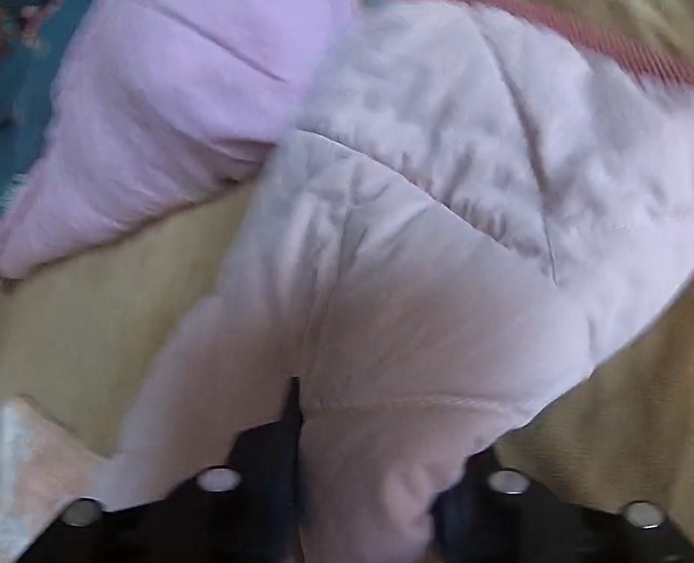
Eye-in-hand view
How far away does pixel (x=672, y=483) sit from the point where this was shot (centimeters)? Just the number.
7.4
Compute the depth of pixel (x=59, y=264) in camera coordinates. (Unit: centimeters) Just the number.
54.3
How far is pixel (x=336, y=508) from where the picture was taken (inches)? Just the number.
3.4
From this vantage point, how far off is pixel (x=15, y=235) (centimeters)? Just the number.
49.3
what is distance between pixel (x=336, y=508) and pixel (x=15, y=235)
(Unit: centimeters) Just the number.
60.7
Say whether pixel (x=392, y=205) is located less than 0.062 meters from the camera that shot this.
No.
